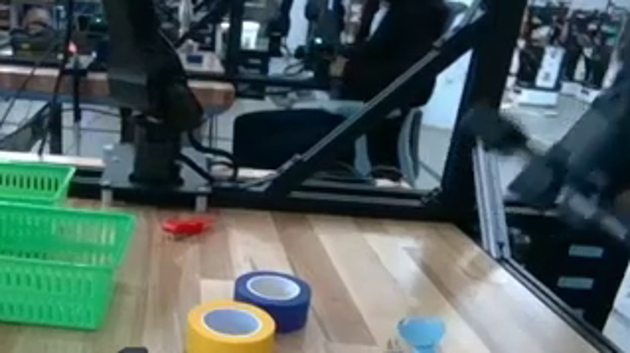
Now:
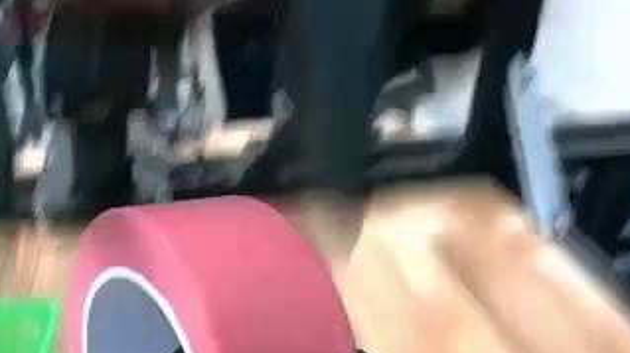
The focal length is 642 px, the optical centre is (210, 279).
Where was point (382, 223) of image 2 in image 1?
[369, 235]
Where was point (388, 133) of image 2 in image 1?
[382, 185]
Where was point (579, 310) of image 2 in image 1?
[510, 300]
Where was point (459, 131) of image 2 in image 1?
[433, 186]
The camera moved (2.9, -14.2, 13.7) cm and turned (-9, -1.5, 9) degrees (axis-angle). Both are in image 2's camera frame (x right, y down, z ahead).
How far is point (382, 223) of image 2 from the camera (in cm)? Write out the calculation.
Same point in image 1: (369, 235)
Lens distortion: small
With the camera's turn undone = (369, 235) rotated by (9, 1.5, -9) degrees = (374, 105)
Shift in y = 105 − 223 = -118 px
Pixels from centre = 105 − 279 = -174 px
Depth = (focal length × move down − pixels from centre × move ahead) / shift = (642 × (-14.2) − (-174) × 13.7) / (-118) = (-9116.4 − (-2383.8)) / (-118) = -6732.6 / (-118) = 57.1 cm
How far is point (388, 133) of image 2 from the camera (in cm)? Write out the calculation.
Same point in image 1: (382, 185)
Lens distortion: small
With the camera's turn undone = (382, 185) rotated by (9, 1.5, -9) degrees = (382, 49)
Shift in y = 49 − 133 = -84 px
Pixels from centre = 49 − 279 = -230 px
Depth = (focal length × move down − pixels from centre × move ahead) / shift = (642 × (-14.2) − (-230) × 13.7) / (-84) = (-9116.4 − (-3151)) / (-84) = -5965.4 / (-84) = 71.0 cm
